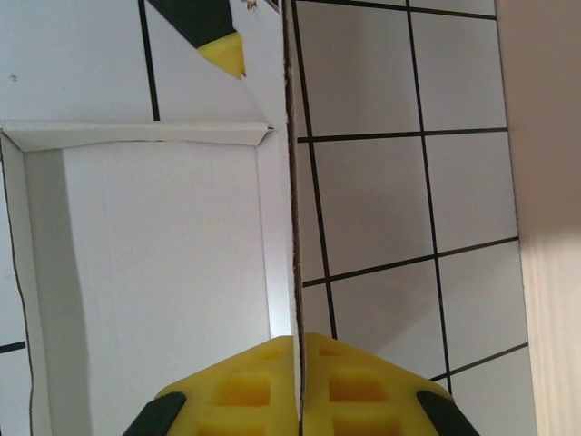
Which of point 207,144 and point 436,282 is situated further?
point 436,282

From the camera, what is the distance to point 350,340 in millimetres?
263

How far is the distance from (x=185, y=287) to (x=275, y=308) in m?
0.060

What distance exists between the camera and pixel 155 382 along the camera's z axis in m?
0.214

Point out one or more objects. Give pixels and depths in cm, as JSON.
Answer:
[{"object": "wooden wall", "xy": [545, 227], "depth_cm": 30.5}]

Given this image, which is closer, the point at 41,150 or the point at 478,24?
the point at 41,150

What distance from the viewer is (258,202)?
0.238m

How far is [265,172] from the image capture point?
0.773ft

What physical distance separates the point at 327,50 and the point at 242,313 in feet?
0.636

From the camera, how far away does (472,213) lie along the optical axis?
0.307 metres

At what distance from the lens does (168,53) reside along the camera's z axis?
21.8cm

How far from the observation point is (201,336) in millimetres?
224

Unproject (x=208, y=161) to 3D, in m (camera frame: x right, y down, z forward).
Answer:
(-0.052, -0.038, 0.226)

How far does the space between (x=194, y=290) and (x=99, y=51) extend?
0.150 metres

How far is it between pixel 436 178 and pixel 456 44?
0.386 ft

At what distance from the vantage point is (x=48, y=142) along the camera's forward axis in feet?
0.627

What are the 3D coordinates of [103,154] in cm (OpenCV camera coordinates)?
(-10.7, -3.8, 20.5)
